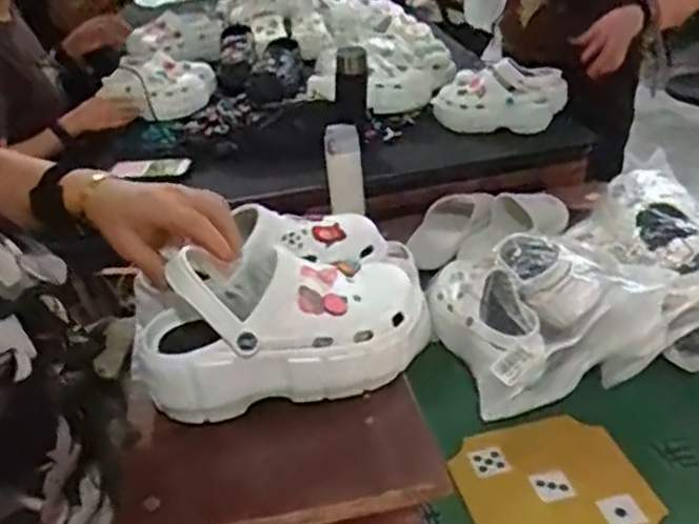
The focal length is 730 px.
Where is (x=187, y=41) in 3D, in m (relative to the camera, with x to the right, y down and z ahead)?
(-0.423, -0.578, 1.910)

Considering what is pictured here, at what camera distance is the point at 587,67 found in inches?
51.71

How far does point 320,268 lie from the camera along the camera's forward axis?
63.6cm

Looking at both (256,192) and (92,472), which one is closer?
(92,472)

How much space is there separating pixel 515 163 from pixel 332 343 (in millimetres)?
905

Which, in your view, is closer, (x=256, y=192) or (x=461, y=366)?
(x=461, y=366)

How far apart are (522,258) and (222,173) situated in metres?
0.649

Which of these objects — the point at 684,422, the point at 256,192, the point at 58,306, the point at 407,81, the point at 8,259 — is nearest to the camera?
the point at 8,259

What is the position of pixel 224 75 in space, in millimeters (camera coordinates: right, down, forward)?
(-290, -434, 1694)

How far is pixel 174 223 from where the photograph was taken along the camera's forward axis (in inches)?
25.29

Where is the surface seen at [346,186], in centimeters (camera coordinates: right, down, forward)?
(-0.5, -13.5, 131.0)

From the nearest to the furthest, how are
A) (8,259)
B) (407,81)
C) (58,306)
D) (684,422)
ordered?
(8,259) → (58,306) → (684,422) → (407,81)

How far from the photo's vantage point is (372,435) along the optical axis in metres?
0.599

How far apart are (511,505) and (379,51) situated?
3.427 feet

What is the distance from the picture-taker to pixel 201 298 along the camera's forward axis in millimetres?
615

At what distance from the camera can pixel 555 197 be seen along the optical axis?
1.392 meters

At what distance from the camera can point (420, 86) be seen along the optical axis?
60.87 inches

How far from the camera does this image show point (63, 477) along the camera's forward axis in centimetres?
57.4

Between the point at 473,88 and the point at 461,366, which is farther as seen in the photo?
the point at 473,88

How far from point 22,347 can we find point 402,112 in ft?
3.700

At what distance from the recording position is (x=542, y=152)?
1.414 meters

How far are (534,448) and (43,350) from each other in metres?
0.596

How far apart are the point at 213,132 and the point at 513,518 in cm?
101.8
